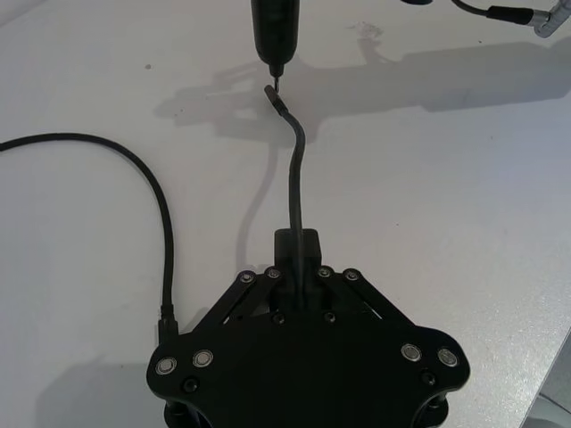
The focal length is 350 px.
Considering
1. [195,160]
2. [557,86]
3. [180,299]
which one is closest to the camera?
[180,299]

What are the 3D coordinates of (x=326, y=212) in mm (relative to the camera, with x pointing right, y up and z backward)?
(27, 2, -224)

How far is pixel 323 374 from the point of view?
0.095 m

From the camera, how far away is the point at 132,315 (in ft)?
0.633

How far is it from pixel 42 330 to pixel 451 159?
283 mm

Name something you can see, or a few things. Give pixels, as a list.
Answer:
- data cable (295,169)

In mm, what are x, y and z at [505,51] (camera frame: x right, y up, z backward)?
(211, 157, -332)

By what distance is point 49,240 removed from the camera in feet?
0.703

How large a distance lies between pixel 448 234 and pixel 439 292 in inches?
1.60

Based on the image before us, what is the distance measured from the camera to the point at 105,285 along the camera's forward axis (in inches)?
7.93

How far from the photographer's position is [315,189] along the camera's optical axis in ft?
0.764

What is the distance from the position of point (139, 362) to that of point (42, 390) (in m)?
0.049

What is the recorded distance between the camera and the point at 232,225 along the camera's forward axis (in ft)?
0.716

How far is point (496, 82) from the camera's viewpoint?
1.002ft

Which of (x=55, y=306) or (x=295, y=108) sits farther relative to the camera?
(x=295, y=108)

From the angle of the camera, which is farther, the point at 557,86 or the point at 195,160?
the point at 557,86

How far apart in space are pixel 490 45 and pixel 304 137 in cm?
23.2

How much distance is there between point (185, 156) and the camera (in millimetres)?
244
